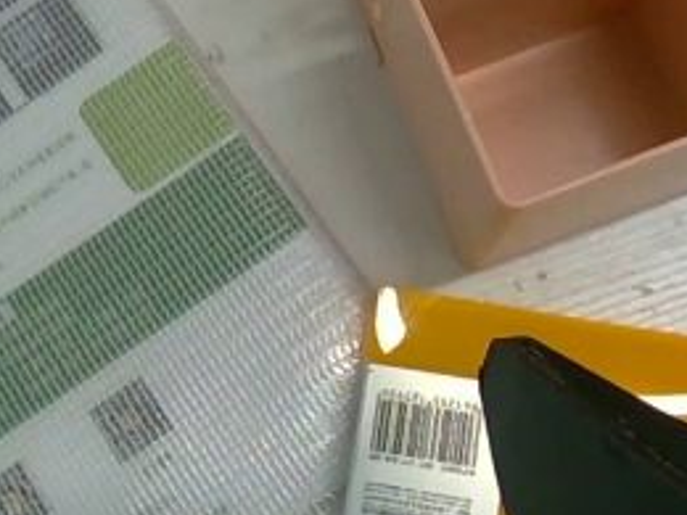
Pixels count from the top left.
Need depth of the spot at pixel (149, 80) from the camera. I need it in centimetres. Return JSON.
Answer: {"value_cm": 33.4}
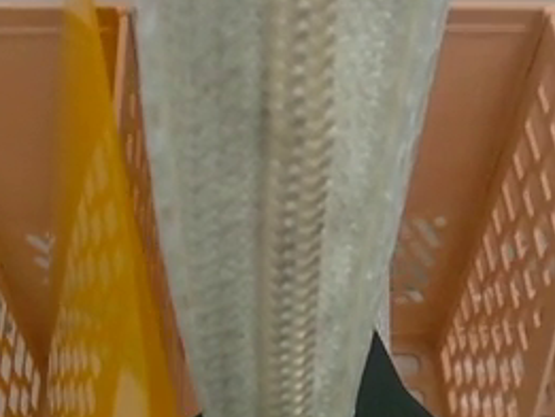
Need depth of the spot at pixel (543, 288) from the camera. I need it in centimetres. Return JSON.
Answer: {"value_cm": 31.7}
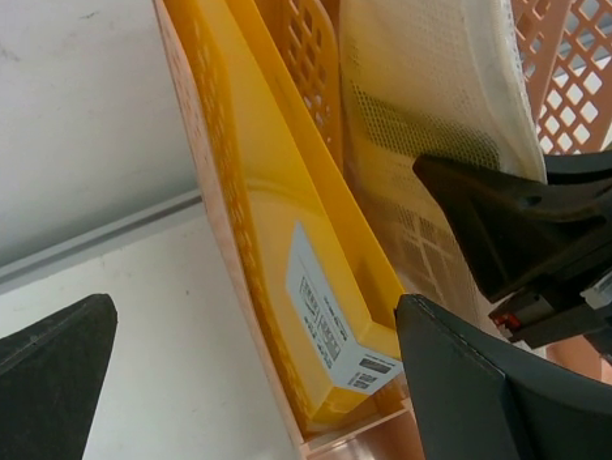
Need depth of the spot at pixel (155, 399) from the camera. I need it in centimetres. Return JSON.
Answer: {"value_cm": 42.3}
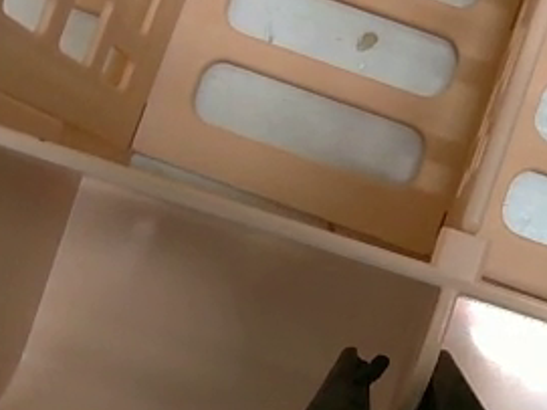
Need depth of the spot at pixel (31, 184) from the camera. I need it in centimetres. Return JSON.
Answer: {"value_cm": 16.8}
